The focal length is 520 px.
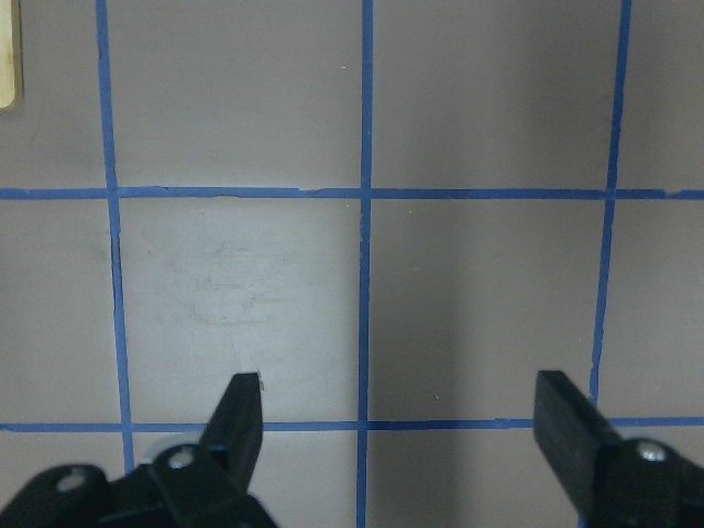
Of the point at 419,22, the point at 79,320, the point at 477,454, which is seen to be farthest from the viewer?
the point at 477,454

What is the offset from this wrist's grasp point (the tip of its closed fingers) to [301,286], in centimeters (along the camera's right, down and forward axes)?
(-6.9, -1.5, 34.6)

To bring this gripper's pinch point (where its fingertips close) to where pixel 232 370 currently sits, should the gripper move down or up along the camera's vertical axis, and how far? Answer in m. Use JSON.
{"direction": "down", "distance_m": 0.070}

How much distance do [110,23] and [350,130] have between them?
0.767 feet

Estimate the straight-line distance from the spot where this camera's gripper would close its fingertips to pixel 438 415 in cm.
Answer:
39.7

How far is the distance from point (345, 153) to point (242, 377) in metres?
0.37

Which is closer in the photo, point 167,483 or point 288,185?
point 167,483

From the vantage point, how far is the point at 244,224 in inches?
19.42

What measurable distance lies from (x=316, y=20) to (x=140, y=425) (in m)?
0.43

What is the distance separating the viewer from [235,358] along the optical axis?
514mm

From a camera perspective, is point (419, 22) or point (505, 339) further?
point (505, 339)

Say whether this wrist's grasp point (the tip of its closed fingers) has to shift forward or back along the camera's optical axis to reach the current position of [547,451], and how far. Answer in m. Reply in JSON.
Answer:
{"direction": "back", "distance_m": 0.022}

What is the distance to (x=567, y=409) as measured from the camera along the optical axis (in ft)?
0.41

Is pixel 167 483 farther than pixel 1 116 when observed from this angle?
No

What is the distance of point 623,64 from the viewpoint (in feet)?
1.58

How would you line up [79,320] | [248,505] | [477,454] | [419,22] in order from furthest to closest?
[477,454] → [79,320] → [419,22] → [248,505]

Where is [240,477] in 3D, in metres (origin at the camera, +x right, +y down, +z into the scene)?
(-0.029, 0.051, 0.123)

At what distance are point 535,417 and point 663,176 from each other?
445mm

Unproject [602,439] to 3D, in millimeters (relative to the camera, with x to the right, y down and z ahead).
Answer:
(51, 38, 109)

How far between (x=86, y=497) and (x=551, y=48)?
1.661 ft

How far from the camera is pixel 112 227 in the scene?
489 millimetres

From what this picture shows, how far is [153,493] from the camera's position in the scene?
9.4 cm

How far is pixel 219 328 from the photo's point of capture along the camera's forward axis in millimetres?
509

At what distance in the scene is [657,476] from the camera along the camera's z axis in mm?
94

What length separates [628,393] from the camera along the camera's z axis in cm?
53.5

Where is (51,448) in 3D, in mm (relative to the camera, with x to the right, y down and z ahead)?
(-316, 190, 522)

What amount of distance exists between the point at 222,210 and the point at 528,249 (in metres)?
0.30
